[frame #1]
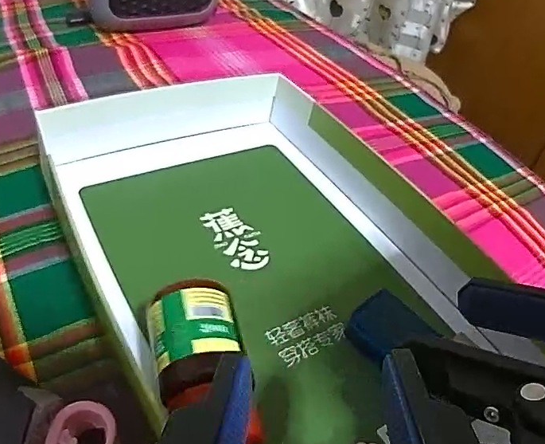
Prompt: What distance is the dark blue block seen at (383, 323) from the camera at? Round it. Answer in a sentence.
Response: The camera is 18 cm from the dark blue block seen at (383, 323).

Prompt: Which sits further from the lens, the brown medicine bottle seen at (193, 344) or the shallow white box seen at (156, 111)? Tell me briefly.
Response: Looks like the shallow white box.

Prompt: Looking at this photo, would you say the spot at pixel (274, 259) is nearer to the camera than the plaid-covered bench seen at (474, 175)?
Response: yep

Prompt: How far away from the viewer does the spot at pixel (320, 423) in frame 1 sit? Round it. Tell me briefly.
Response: About 17 cm.

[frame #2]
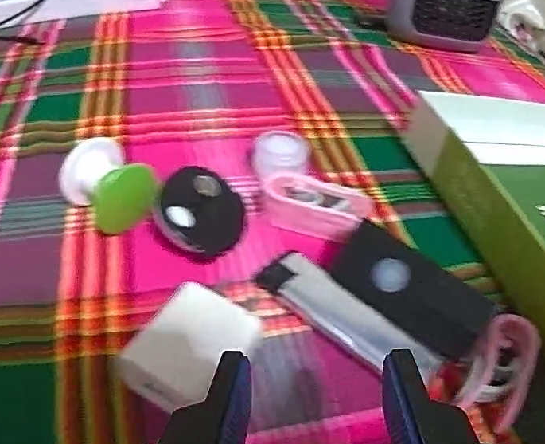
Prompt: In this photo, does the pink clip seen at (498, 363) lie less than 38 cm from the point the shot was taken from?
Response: yep

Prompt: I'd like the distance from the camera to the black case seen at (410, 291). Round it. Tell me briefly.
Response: Depth: 18 cm.

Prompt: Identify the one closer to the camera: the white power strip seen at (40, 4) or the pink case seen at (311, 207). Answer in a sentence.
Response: That's the pink case.

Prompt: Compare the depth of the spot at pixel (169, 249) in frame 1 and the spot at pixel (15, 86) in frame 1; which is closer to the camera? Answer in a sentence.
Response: The spot at pixel (169, 249) in frame 1 is the nearer one.

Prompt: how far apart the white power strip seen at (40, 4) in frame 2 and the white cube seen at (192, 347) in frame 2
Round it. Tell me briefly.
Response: 40 cm or so.

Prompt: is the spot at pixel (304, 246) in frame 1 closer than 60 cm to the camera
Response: yep

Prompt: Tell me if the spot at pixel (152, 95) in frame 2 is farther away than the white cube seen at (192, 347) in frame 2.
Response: yep

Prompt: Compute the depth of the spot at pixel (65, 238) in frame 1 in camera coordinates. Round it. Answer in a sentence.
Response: That's 21 cm.

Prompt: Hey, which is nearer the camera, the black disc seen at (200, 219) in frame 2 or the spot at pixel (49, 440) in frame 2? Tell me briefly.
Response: Looks like the spot at pixel (49, 440) in frame 2.

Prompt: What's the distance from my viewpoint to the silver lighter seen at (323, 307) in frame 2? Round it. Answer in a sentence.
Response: Its depth is about 18 cm.

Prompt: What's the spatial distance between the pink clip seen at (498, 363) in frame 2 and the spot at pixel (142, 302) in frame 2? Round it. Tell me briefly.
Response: ~14 cm

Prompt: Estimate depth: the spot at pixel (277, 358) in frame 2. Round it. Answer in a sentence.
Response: It's 17 cm away.

